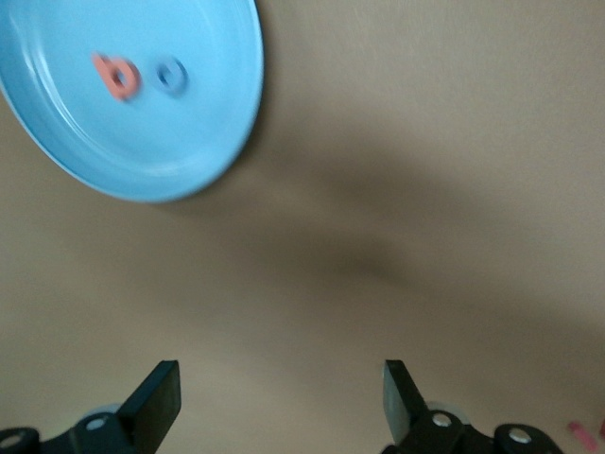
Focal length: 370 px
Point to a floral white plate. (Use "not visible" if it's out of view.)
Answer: not visible
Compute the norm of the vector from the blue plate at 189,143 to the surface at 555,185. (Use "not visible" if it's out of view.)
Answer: Best guess: 26 cm.
